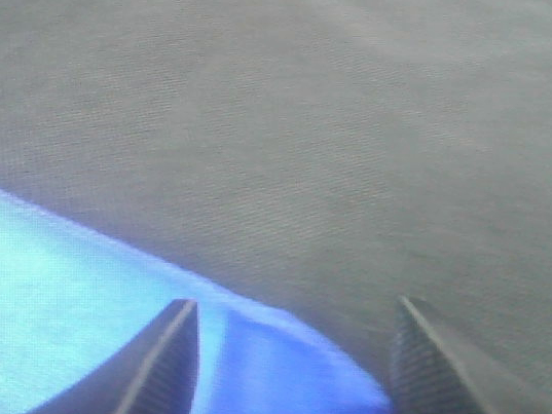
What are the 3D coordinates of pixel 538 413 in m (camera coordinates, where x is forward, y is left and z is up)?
(0.073, -0.037, -0.029)

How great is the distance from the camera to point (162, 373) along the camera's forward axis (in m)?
0.092

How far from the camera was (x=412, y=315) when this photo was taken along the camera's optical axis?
0.357 feet

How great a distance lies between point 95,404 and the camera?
0.076 metres

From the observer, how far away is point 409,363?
10.7 cm

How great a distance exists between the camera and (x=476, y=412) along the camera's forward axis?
0.075 meters

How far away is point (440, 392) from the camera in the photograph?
90 millimetres

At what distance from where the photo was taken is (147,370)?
86mm

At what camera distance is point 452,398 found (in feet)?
0.277

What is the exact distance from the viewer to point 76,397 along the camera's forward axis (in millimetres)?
78
